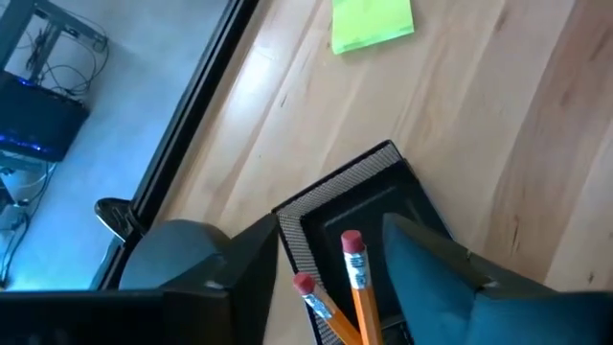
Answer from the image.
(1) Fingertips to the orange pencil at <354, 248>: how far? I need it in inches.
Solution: 0.4 inches
